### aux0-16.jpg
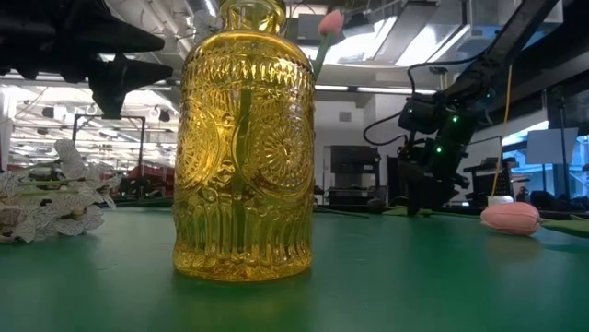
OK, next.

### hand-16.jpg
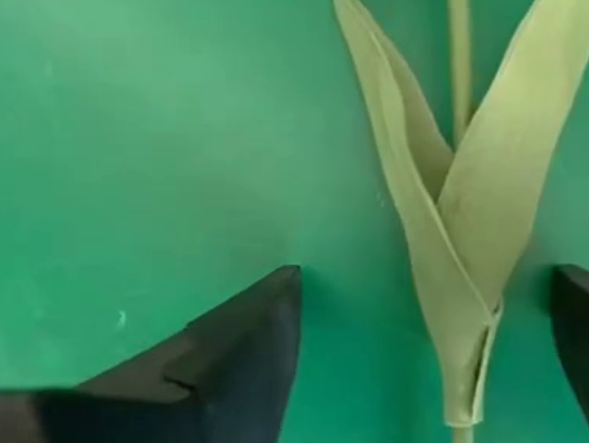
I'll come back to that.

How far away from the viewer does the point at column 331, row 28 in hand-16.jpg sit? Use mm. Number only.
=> 111
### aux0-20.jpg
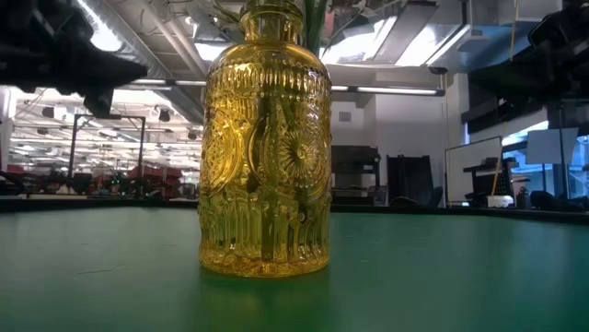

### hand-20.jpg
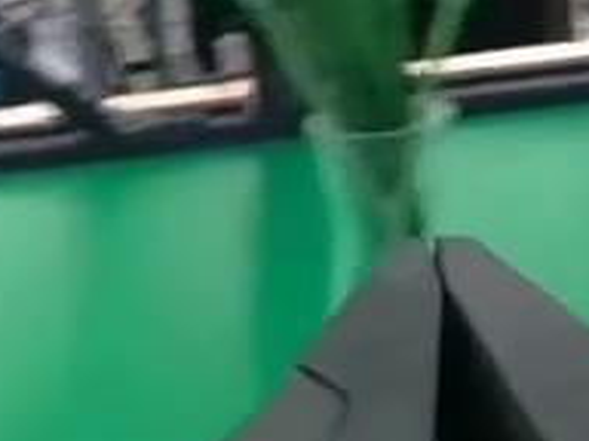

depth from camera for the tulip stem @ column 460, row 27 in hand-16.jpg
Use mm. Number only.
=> 100
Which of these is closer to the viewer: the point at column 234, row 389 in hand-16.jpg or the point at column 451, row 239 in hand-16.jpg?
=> point at column 234, row 389 in hand-16.jpg
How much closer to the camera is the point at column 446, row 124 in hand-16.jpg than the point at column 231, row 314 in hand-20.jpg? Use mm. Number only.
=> 413
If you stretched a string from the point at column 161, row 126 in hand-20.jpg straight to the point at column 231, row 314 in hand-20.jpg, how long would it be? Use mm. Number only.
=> 271
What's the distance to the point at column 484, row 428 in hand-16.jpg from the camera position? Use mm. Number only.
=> 100
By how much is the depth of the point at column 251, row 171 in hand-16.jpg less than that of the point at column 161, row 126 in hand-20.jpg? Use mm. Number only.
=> 636
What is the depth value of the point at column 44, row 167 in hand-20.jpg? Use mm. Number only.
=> 757
